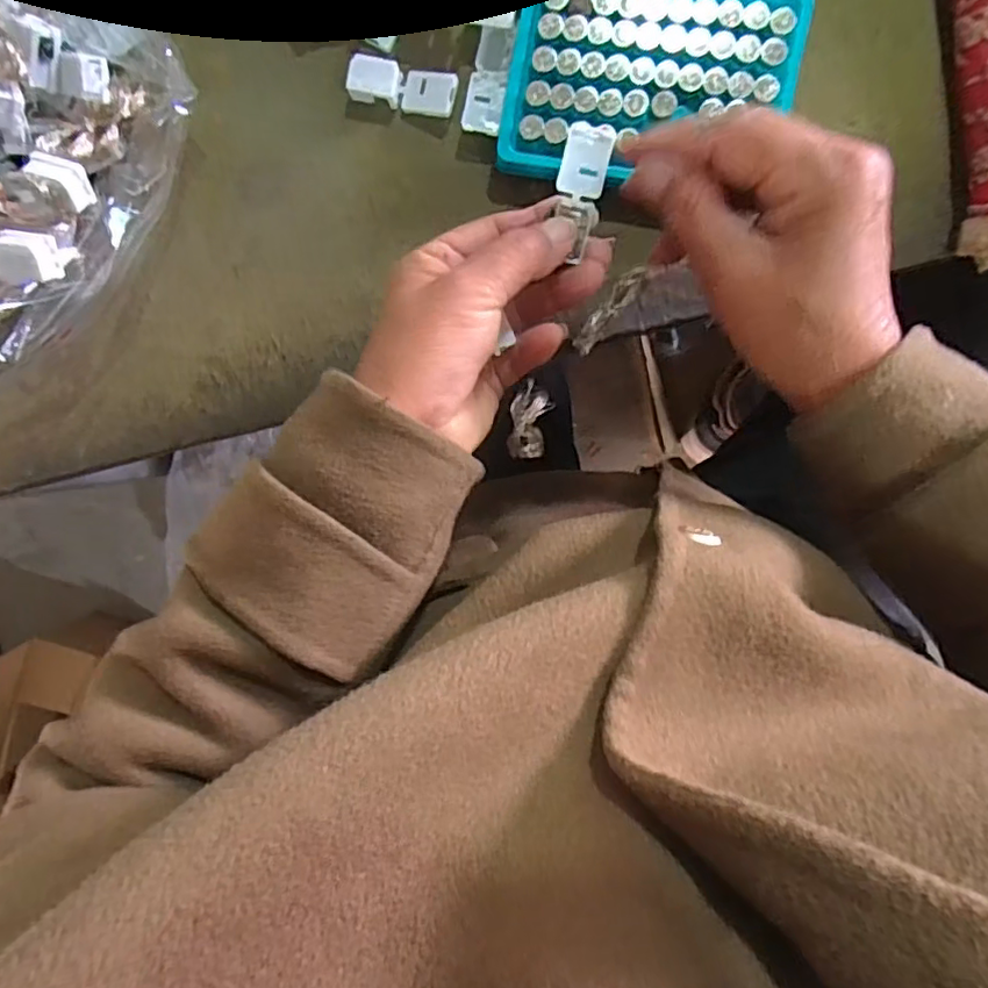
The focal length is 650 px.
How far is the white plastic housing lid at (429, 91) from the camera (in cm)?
32.2
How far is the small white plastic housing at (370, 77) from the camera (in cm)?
32.0
